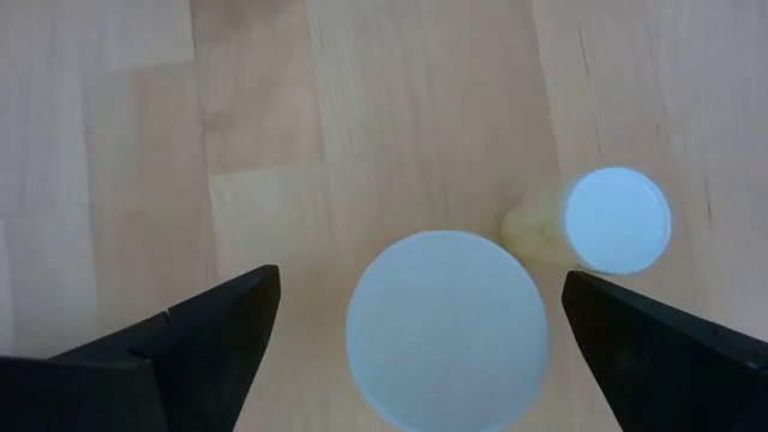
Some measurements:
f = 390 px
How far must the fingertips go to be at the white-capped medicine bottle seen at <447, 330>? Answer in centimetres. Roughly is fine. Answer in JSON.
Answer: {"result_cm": 3}
